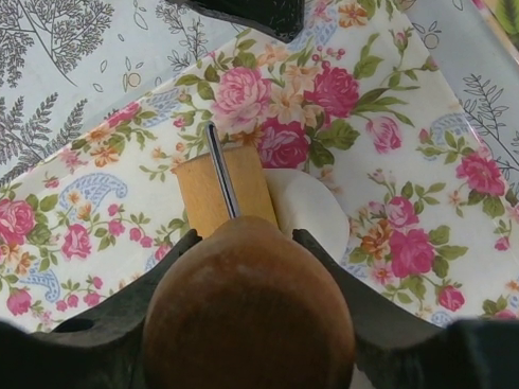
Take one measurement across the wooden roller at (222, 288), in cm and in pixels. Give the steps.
Physical size ~ 3.0 cm
Opposite edges: (156, 288), (338, 288)
Size in the image = 338 - 156 = 182 px
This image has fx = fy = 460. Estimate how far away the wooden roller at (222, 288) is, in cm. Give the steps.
Distance = focal length * physical size / size in the image = 460 * 3.0 / 182 = 7.6 cm
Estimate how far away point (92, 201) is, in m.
0.254
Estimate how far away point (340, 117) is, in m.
0.238
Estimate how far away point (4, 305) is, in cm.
26.4
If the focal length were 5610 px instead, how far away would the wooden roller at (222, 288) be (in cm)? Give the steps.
Distance = focal length * physical size / size in the image = 5610 * 3.0 / 182 = 92.5 cm
